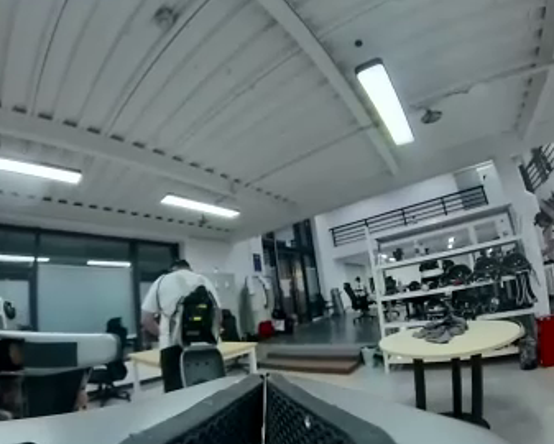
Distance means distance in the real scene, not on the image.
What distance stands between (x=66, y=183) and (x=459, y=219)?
16.623 feet

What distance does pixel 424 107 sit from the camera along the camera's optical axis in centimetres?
236.4

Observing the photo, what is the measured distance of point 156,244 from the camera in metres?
4.520

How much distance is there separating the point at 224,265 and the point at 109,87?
420.6 cm

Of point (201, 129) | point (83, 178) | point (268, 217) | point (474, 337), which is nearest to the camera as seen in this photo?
point (474, 337)

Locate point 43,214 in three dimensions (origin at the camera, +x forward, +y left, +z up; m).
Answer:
(2.871, 3.489, 0.214)

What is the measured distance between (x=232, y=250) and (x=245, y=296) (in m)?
1.107

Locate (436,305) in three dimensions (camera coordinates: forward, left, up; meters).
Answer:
(2.705, -2.014, -0.992)

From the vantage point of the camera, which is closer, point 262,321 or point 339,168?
point 339,168

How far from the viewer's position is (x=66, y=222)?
3303 millimetres

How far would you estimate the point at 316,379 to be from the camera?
2958 millimetres

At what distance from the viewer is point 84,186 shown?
281.7cm

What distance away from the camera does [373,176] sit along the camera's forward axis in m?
3.894

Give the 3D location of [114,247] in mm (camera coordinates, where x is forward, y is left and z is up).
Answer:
(3882, 2893, -397)

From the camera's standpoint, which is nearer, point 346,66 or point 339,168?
point 346,66

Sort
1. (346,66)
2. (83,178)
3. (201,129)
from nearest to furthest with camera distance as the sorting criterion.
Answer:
(346,66)
(201,129)
(83,178)

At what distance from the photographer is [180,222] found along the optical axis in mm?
4661

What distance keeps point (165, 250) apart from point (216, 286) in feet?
4.200

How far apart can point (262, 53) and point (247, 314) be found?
15.994ft

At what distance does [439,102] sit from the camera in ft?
7.502

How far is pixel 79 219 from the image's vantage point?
3.252 meters

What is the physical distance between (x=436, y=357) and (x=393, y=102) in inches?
71.42

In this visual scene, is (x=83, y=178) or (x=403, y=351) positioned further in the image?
(x=83, y=178)
